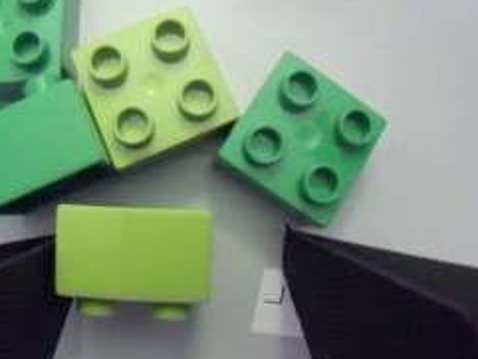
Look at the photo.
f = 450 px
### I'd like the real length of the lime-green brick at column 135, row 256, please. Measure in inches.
1.2 inches

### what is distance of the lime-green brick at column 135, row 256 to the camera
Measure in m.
0.083 metres

